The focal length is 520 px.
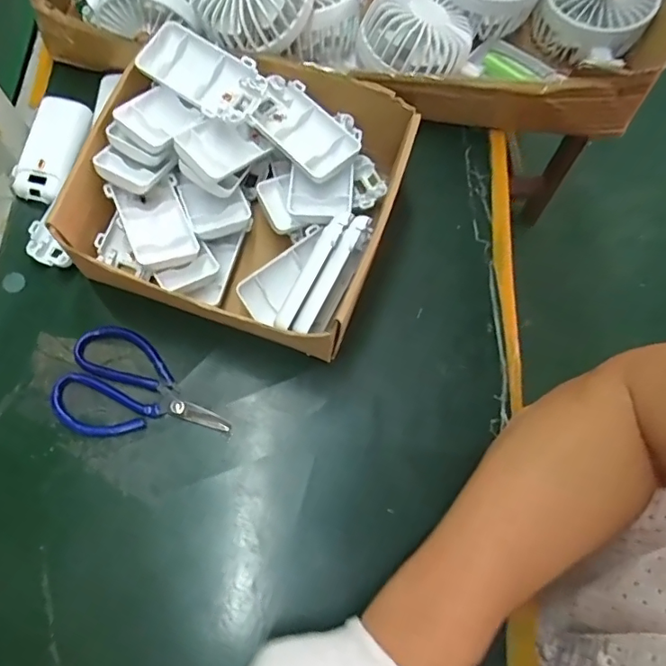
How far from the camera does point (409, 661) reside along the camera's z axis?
26.9 cm

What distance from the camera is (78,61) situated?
451mm

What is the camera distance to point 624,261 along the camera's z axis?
1.22 meters

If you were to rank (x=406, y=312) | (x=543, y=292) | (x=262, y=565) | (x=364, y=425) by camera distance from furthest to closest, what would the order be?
(x=543, y=292) → (x=406, y=312) → (x=364, y=425) → (x=262, y=565)

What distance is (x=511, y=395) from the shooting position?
0.38 m

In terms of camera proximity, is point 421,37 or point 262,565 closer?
point 262,565

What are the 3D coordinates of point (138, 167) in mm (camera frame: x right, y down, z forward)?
(-143, -119, 370)

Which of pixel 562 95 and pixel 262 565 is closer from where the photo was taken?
pixel 262 565

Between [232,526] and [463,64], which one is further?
[463,64]

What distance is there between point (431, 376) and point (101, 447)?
0.793 ft

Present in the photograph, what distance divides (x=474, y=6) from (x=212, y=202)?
0.26 meters

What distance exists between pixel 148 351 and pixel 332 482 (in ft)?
0.54

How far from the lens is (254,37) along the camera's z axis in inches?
15.00

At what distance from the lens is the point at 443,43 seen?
42.0 cm

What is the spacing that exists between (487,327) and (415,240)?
8.9 centimetres

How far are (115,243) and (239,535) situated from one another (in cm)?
23.5

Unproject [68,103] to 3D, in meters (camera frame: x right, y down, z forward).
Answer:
(-0.220, -0.190, 0.419)

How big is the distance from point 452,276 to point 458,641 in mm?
254

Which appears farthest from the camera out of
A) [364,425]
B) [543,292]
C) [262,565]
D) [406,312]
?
[543,292]

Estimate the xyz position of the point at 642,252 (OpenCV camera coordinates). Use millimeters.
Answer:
(645, -164, 1202)

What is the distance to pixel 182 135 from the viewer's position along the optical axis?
36.1 centimetres

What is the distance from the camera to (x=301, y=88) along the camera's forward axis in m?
0.40

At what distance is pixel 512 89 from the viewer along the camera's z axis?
0.41 m
